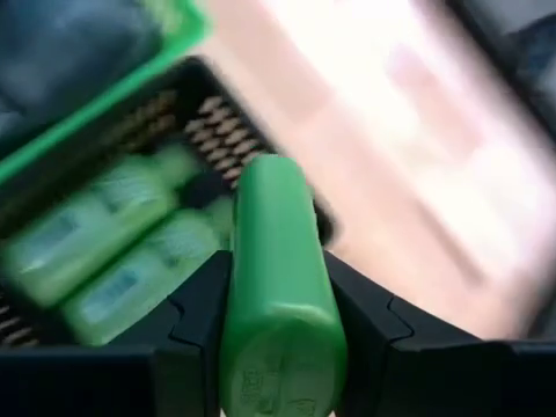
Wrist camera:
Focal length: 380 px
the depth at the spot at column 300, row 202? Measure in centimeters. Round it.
About 11 cm.
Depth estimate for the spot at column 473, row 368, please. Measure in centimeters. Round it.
I'd estimate 4 cm.
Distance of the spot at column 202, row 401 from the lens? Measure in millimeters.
Somewhere near 59 mm.
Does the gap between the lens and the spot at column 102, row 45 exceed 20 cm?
Nope
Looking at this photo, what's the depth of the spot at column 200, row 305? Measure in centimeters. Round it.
7 cm.
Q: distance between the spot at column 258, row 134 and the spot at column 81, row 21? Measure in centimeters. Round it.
About 9 cm, straight-line.
